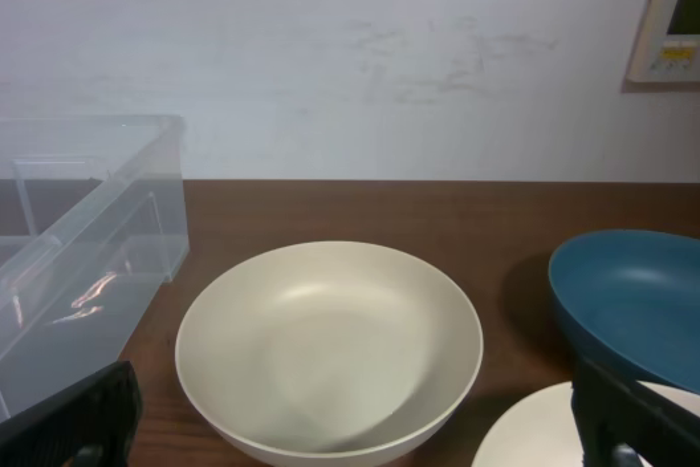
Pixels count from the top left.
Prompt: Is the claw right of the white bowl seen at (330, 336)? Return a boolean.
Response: True

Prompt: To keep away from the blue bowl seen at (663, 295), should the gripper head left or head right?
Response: Left.

